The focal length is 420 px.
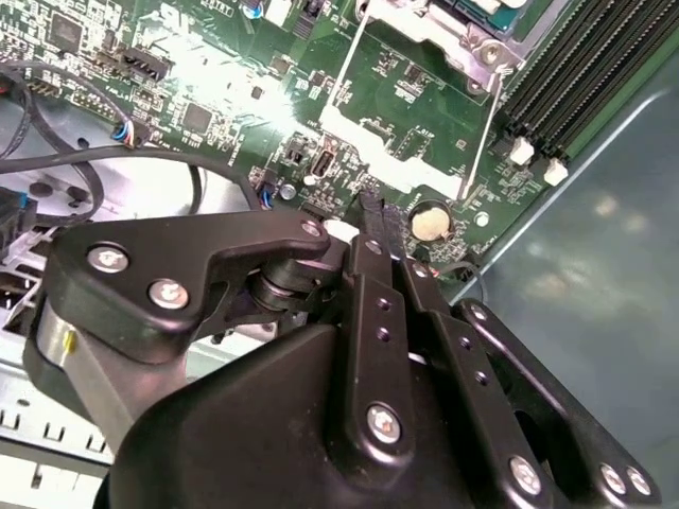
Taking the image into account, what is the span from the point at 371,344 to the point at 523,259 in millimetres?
154

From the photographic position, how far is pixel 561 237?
0.624ft

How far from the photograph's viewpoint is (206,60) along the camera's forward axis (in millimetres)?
175

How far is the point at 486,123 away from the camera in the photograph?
0.602ft

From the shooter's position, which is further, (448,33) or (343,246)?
(448,33)

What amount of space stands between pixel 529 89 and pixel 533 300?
9.2 centimetres

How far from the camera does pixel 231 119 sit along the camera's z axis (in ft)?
0.622

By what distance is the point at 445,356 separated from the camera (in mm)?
88

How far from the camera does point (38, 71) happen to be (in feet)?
0.585

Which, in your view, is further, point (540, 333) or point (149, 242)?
point (540, 333)

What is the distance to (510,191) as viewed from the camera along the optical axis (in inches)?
8.27

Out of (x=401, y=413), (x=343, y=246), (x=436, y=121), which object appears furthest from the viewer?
(x=436, y=121)

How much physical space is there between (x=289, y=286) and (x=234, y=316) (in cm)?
1.6

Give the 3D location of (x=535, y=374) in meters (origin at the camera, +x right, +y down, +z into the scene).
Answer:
(0.048, 0.030, 0.102)

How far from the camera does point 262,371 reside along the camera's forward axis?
70 millimetres

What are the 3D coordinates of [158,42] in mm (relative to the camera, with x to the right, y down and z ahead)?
(-74, -86, 171)

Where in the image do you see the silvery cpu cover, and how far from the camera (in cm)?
(428, 28), 15.9 cm

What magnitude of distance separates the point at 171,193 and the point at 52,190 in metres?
0.067
